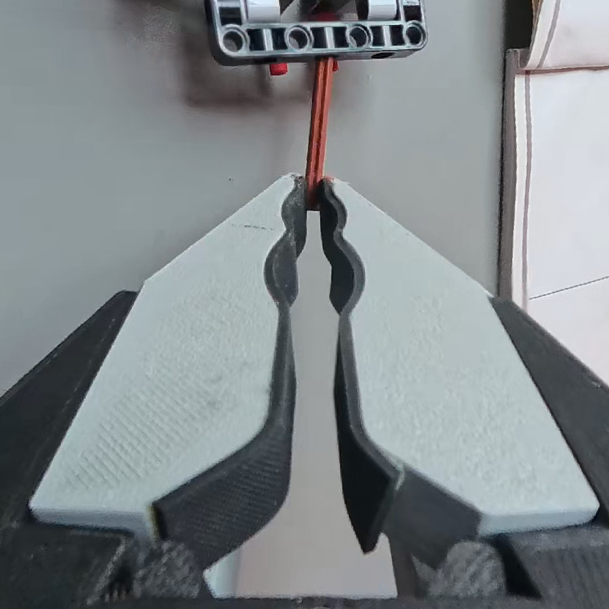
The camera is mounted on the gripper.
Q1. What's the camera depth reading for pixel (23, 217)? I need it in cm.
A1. The camera sees pixel (23, 217) at a depth of 14.9 cm.

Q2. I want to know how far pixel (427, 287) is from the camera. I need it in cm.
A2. The depth of pixel (427, 287) is 9.8 cm.

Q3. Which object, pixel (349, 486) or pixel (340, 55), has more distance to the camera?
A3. Depth comparison of pixel (349, 486) and pixel (340, 55): the farther is pixel (340, 55).

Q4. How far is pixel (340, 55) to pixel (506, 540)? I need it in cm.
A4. The distance of pixel (340, 55) from pixel (506, 540) is about 11.8 cm.

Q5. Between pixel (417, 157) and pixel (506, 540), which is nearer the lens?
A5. Weighing pixel (506, 540) against pixel (417, 157) for camera distance, the nearer is pixel (506, 540).

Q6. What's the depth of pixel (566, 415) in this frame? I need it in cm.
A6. The estimated depth of pixel (566, 415) from the camera is 7.7 cm.

